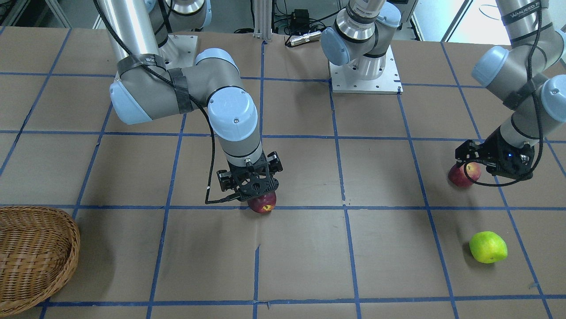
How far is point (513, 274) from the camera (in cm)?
79.5
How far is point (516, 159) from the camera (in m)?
0.655
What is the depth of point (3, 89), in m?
1.014
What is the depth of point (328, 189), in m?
0.892
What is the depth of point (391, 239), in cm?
82.7
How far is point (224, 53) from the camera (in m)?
0.572
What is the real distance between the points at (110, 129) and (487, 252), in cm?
110.2
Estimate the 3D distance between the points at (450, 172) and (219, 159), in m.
0.692
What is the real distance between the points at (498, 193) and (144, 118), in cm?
96.2
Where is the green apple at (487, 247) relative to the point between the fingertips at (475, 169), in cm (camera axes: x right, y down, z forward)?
-1.3, 19.2, -6.9
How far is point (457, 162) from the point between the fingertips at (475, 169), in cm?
5.9
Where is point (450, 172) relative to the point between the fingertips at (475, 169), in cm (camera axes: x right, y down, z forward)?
-1.4, 1.3, 9.5
